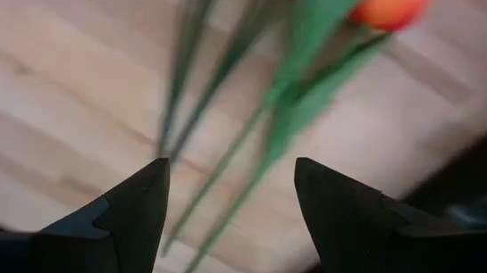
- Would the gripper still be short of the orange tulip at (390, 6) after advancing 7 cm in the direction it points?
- no
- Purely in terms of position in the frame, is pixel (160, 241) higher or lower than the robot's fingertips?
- lower
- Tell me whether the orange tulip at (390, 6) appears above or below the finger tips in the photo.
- above
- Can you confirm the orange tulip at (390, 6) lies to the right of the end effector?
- yes
